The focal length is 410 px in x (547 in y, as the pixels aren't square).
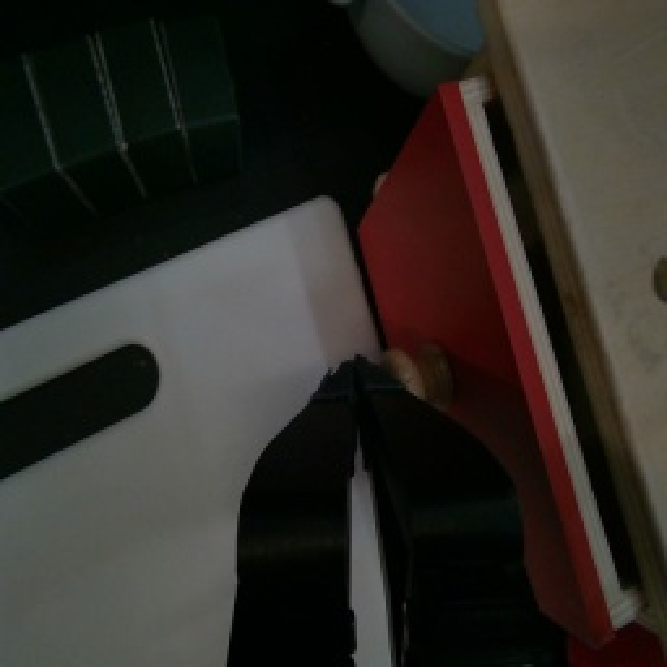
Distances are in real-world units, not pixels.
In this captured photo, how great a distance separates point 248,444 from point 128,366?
0.212ft

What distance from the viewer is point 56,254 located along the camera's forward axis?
19.5cm

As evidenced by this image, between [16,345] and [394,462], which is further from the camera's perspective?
[16,345]

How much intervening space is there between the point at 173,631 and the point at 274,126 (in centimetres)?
19.7

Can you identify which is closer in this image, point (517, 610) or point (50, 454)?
point (517, 610)

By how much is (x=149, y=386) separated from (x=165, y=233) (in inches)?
2.30

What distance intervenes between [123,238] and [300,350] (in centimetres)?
9.8

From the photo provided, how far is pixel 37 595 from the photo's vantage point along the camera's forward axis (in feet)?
0.590

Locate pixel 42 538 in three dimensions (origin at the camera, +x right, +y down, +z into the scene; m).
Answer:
(-0.130, 0.069, 0.183)

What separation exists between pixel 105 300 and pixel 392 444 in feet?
0.551

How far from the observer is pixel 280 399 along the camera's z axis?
20.9 cm

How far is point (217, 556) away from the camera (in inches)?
7.67

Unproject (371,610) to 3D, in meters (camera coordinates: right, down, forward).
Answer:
(0.020, 0.104, 0.204)

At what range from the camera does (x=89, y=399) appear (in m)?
0.192

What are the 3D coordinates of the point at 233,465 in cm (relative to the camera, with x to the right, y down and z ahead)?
(-4.8, 4.9, 20.2)

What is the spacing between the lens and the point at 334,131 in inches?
9.10

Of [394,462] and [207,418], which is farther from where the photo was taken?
[207,418]

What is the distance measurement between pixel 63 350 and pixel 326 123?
0.163 m

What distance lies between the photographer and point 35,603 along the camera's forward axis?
17.9cm

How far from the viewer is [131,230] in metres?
0.203

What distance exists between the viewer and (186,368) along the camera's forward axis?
203 millimetres
